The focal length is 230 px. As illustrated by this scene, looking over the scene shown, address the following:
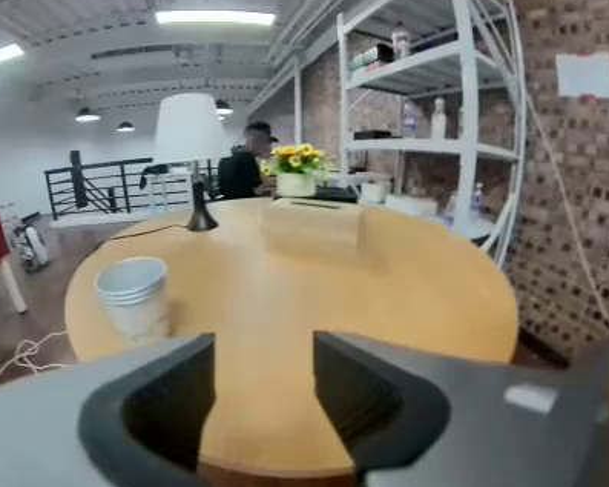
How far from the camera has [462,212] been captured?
894mm

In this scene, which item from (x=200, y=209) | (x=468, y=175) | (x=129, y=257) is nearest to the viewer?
(x=129, y=257)

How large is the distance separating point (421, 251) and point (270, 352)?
1.388ft

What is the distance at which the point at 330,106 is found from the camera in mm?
2632

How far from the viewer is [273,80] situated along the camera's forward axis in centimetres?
377.1

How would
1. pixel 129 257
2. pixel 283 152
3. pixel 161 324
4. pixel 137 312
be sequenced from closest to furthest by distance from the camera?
pixel 137 312, pixel 161 324, pixel 129 257, pixel 283 152

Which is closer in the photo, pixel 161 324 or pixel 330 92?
pixel 161 324

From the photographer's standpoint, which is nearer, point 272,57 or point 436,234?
point 436,234

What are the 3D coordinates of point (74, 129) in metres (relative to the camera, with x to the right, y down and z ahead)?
(-4.438, -2.218, 2.820)

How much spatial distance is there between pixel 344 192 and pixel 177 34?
11.181 feet

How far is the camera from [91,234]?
2.26 meters

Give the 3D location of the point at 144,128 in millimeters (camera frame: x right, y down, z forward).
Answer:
(-3232, -2394, 3693)

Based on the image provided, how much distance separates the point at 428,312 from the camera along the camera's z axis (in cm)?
31.7

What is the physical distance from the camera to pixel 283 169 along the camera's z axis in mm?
708

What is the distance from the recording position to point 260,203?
912 millimetres

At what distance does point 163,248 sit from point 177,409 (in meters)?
0.49

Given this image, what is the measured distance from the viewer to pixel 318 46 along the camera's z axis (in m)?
2.48

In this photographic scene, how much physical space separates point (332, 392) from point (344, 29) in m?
1.89

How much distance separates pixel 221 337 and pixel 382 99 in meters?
2.30

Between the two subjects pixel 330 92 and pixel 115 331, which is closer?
pixel 115 331

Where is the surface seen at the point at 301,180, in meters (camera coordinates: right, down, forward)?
(-0.006, -0.192, 0.695)

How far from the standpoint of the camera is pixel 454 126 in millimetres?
1361

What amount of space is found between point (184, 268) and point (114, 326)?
176 mm
